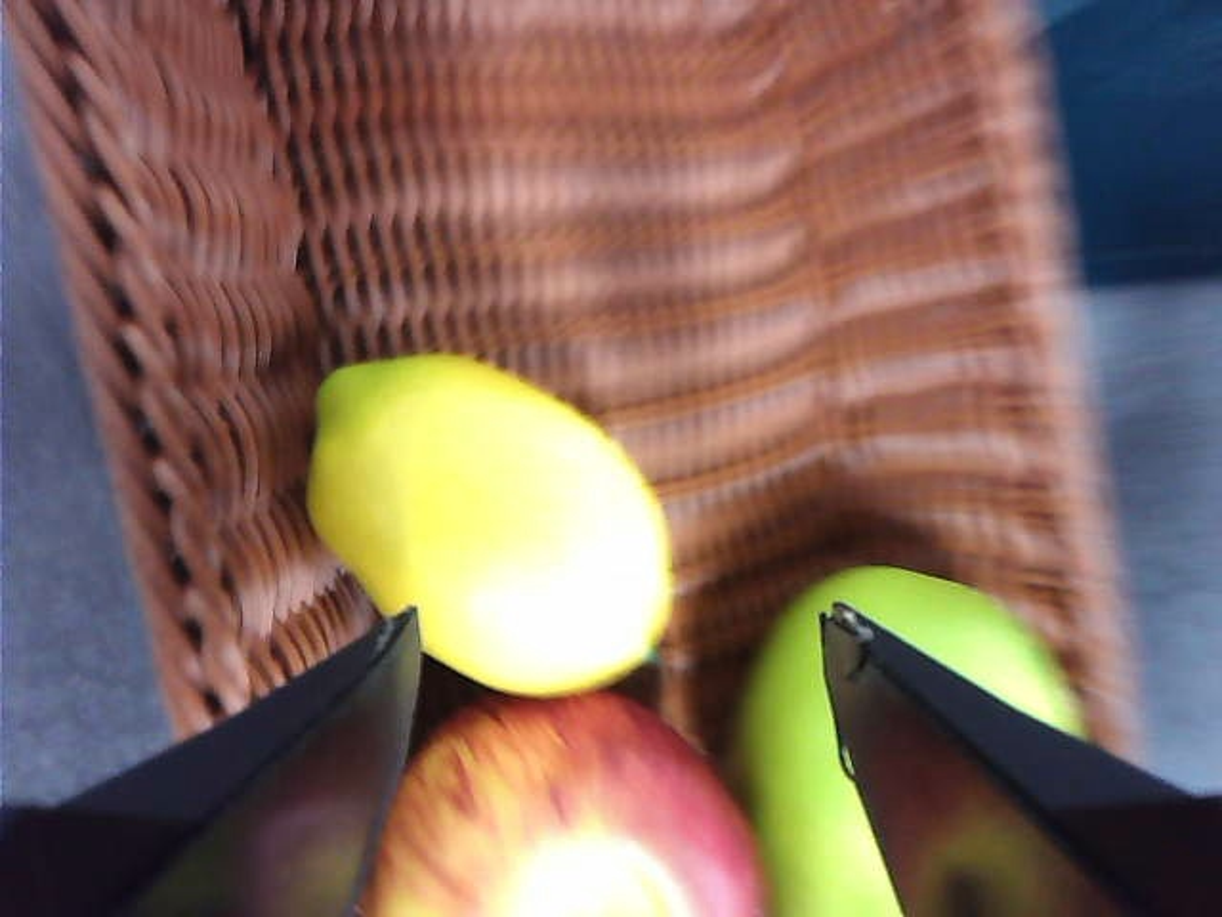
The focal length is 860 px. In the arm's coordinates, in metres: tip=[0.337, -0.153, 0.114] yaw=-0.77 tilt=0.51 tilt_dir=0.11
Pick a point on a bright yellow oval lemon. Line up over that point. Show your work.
Bright yellow oval lemon: pixel (487, 526)
Going straight down, the gripper lands at: (560, 625)
Error right in the image: about -0.013 m
Error up in the image: about 0.019 m
Image right, in the arm's axes = (cos(yaw), sin(yaw)) = (cos(-0.77), sin(-0.77)) = (0.718, -0.696)
Image up, in the arm's axes = (-sin(yaw), cos(yaw)) = (0.696, 0.718)
Move = error right * image right + error up * image up = -0.013 * (0.718, -0.696) + 0.019 * (0.696, 0.718) = (0.004, 0.023) m
Target = tip + move = (0.337, -0.153) + (0.004, 0.023) = (0.341, -0.130) m
Distance to move = sqrt(0.004^2 + 0.023^2) = 0.023 m
Already lined up (within 0.02 m)? 0.023 >= 0.02, so no
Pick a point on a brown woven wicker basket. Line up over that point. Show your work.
Brown woven wicker basket: pixel (632, 249)
Going straight down, the gripper lands at: (560, 625)
Error right in the image: about 0.033 m
Error up in the image: about 0.086 m
Image right, in the arm's axes = (cos(yaw), sin(yaw)) = (cos(-0.77), sin(-0.77)) = (0.718, -0.696)
Image up, in the arm's axes = (-sin(yaw), cos(yaw)) = (0.696, 0.718)
Move = error right * image right + error up * image up = 0.033 * (0.718, -0.696) + 0.086 * (0.696, 0.718) = (0.084, 0.039) m
Target = tip + move = (0.337, -0.153) + (0.084, 0.039) = (0.421, -0.114) m
Distance to move = sqrt(0.084^2 + 0.039^2) = 0.093 m
Already lined up (within 0.02 m)? 0.093 >= 0.02, so no
